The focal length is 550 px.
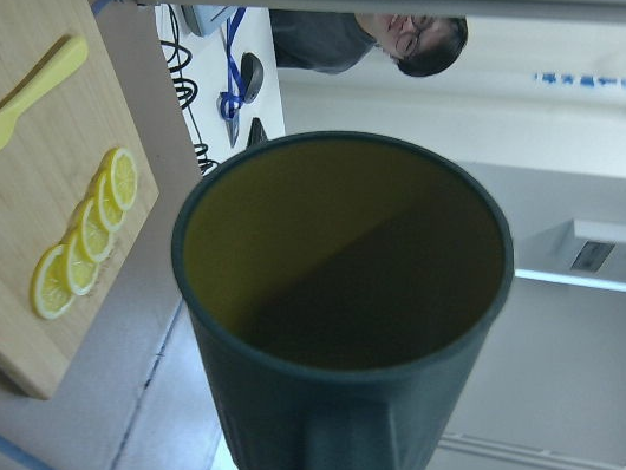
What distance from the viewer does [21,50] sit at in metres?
0.361

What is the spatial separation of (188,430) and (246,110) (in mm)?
695

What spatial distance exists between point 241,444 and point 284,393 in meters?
0.038

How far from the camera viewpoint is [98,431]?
0.570 m

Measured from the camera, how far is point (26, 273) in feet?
1.310

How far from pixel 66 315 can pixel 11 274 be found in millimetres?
86

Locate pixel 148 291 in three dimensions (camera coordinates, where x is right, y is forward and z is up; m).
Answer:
(-0.192, 0.638, -0.066)

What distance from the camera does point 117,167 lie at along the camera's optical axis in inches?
19.31

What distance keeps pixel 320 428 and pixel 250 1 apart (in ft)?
1.504

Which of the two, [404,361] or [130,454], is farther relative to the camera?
[130,454]

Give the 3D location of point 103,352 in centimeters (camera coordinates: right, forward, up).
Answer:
(-21.4, 55.7, -12.0)

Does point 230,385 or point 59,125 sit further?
point 59,125

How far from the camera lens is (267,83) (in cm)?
136.6

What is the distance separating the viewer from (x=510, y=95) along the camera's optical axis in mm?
2429

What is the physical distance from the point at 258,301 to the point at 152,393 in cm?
56.8

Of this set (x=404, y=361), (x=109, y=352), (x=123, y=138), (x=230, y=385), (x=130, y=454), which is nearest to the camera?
(x=230, y=385)

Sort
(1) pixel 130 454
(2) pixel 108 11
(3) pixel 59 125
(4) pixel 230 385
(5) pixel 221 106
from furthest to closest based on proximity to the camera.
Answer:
1. (5) pixel 221 106
2. (1) pixel 130 454
3. (2) pixel 108 11
4. (3) pixel 59 125
5. (4) pixel 230 385

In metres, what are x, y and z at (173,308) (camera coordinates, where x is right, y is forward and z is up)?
(-0.184, 0.718, -0.097)

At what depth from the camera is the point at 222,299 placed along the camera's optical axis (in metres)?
0.173

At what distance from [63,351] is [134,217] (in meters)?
0.148

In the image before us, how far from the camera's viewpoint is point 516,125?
2.410 meters

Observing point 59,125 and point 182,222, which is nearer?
point 182,222

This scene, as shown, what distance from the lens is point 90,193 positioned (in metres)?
0.465
